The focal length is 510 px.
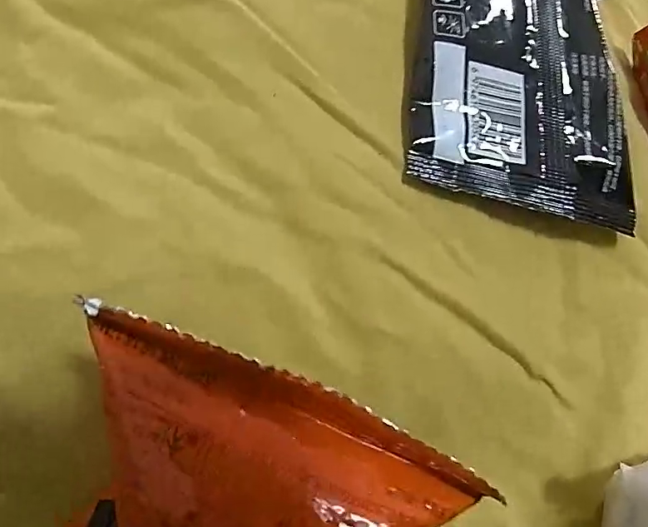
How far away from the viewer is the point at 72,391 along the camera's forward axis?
10.5 cm

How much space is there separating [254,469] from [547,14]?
168mm

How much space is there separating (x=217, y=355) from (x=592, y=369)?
123 millimetres

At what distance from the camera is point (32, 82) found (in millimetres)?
113

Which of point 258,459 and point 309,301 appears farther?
point 309,301

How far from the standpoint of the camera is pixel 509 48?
0.485ft

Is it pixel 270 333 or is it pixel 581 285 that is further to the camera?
pixel 581 285

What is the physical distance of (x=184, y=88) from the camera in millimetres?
125

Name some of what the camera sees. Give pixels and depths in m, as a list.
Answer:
- orange snack bag (273,479): 0.077 m

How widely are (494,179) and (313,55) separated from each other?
6.2cm

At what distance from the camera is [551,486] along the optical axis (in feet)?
0.451

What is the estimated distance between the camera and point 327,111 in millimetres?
135

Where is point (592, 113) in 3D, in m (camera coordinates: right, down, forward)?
(0.091, -0.053, 0.149)

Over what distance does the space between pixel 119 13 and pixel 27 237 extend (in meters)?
0.068

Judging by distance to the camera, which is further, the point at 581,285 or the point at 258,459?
the point at 581,285

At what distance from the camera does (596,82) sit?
14.9 cm

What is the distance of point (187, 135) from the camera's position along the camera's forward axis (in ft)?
0.403

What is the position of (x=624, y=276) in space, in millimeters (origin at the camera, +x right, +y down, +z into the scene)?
(106, -1, 158)
